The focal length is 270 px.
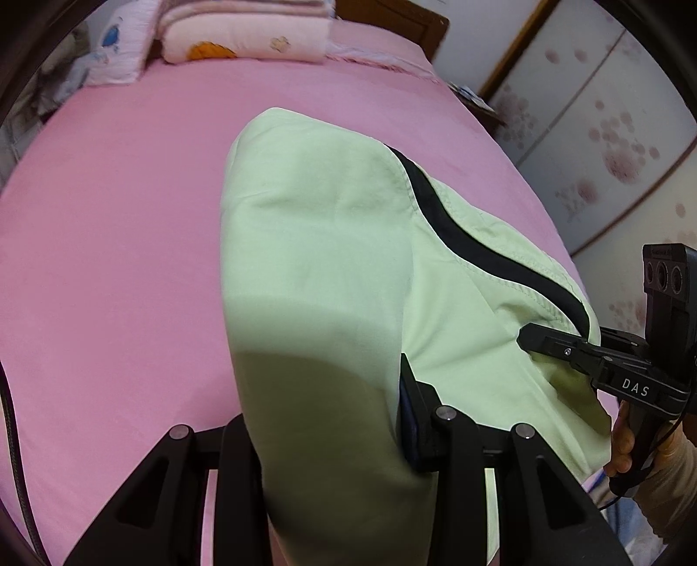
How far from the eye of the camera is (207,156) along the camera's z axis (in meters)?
0.41

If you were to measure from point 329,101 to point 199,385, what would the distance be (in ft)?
2.46

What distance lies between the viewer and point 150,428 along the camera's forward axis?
0.20m

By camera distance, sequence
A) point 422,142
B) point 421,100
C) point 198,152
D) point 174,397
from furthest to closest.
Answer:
point 421,100 > point 422,142 > point 198,152 > point 174,397

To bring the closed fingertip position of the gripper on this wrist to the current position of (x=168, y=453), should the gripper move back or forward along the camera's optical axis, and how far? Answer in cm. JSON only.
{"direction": "back", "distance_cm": 7.5}

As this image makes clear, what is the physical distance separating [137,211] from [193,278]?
17.8cm

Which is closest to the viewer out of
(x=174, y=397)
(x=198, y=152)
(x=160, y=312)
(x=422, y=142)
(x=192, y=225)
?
(x=174, y=397)

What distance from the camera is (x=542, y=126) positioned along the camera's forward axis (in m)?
1.07

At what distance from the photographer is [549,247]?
24.52 inches

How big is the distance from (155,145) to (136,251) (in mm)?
277

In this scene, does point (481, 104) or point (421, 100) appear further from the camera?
point (481, 104)

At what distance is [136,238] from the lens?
304 millimetres

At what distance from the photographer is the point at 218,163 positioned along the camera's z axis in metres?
0.41

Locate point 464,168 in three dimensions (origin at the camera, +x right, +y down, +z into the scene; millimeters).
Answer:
(326, -356, 649)

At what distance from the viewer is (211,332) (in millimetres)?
276

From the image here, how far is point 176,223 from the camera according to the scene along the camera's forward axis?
1.102 ft

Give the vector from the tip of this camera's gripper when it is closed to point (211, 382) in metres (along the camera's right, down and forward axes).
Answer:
(-0.144, 0.058, 0.118)

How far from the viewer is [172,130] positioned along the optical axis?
1.361 ft

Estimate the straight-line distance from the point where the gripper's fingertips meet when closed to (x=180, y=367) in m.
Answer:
0.22

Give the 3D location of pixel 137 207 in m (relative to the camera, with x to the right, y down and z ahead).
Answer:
(-0.345, -0.142, 0.322)

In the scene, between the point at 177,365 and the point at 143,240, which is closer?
the point at 177,365

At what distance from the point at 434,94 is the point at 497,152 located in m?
0.41

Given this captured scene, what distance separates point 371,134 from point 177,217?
0.49 metres

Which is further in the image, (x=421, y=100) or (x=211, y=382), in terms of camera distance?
(x=421, y=100)

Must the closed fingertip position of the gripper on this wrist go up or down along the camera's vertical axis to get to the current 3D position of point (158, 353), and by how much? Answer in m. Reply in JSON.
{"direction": "down", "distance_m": 0.032}

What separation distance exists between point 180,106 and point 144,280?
51.4 centimetres

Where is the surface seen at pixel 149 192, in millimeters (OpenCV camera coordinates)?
(-337, -174, 340)
